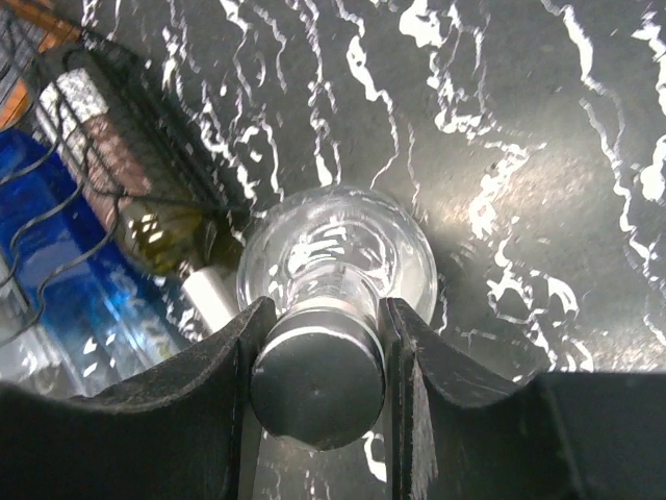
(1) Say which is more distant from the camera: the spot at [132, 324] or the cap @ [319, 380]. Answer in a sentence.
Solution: Comparing the cap @ [319, 380] and the spot at [132, 324], the more distant object is the spot at [132, 324].
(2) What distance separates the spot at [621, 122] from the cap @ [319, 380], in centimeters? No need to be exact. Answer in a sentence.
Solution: Measured in 3D, the distance from the spot at [621, 122] to the cap @ [319, 380] is 28 centimeters.
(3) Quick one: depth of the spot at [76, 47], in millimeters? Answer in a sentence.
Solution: The distance from the camera to the spot at [76, 47] is 382 millimeters.
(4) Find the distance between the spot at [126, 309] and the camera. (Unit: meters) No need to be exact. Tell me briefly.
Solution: The spot at [126, 309] is at a depth of 0.36 meters.
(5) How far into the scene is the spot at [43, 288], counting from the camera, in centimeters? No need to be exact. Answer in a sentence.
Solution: From the viewpoint of this photo, the spot at [43, 288] is 36 centimeters away.
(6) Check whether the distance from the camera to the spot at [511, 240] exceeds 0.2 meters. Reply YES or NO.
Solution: YES
